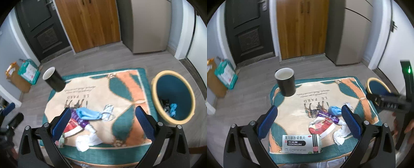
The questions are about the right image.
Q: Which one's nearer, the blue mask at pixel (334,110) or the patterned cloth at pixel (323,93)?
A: The blue mask
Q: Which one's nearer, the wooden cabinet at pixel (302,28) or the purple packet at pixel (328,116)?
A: The purple packet
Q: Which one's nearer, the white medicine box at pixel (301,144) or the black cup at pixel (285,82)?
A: The white medicine box
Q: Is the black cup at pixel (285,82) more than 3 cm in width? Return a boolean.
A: True
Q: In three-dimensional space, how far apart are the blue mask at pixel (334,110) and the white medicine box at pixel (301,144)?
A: 17.0 cm
